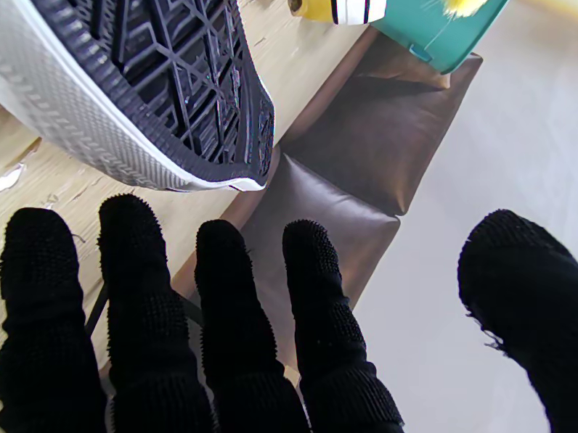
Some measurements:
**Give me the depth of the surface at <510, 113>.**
about 67.8 cm

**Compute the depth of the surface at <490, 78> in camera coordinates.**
about 69.7 cm

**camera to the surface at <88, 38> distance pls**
about 7.6 cm

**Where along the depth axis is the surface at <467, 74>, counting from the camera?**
about 69.5 cm

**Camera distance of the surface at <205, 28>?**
about 12.0 cm

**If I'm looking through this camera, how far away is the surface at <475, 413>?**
about 49.5 cm

